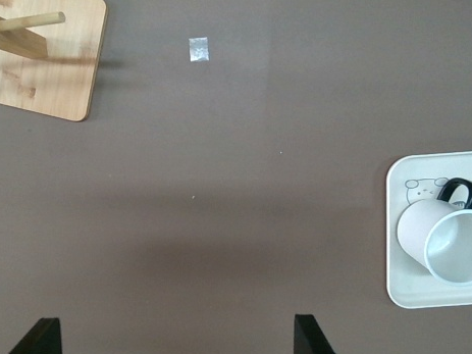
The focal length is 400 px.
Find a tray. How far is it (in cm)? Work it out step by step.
Location: (416, 179)
Edges: (457, 153), (457, 304)
Size in pixels = 304 − 153 = 151 px
Real size ≈ 21.7 cm
Depth = focal length × real size / size in pixels = 400 × 21.7 / 151 = 57.5 cm
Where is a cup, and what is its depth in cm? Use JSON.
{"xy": [457, 242], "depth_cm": 54.3}
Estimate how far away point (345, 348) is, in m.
0.57
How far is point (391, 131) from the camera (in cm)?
52.7
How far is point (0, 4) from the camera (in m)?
0.49
